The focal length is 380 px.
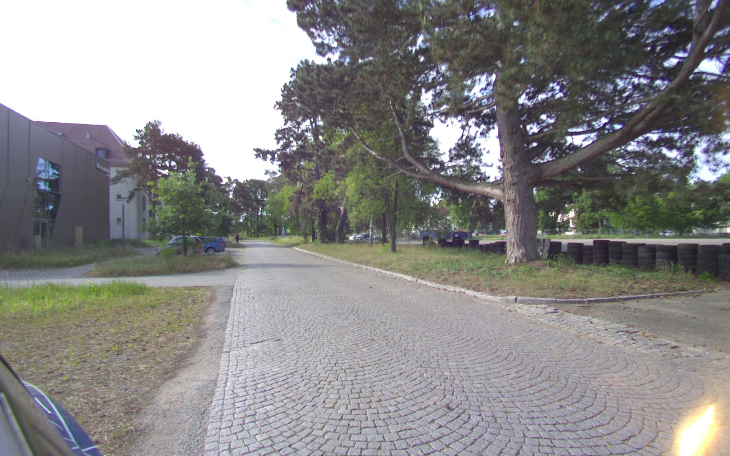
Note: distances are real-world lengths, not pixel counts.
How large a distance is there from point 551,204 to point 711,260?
22.0 feet

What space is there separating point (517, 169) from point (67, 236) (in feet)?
129

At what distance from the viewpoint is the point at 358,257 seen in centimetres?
2045

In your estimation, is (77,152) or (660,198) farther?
(77,152)

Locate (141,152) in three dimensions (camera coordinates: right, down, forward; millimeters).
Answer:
(-30004, -9857, 52173)

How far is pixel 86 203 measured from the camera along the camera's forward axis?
39187mm

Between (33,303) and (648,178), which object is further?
(648,178)

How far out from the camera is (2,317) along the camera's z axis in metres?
6.88

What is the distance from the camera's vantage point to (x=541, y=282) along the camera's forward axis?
8.89 metres

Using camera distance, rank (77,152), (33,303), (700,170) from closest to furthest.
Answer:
(700,170)
(33,303)
(77,152)

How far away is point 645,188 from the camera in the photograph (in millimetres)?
10166

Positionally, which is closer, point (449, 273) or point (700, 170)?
point (700, 170)

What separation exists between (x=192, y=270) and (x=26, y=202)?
2175 centimetres

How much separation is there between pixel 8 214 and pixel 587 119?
3428 centimetres

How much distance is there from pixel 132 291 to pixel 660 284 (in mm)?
13196

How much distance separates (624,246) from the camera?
48.5 feet

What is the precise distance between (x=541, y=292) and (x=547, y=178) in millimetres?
5704

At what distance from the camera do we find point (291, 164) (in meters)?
39.6

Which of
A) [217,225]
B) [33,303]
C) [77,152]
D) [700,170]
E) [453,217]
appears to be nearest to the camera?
[700,170]

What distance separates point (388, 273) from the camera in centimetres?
1411

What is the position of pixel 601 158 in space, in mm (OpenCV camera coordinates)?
(8930, -2434, 13978)

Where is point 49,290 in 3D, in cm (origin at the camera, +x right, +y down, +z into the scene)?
(-758, 151, 927)

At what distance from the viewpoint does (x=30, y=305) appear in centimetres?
731
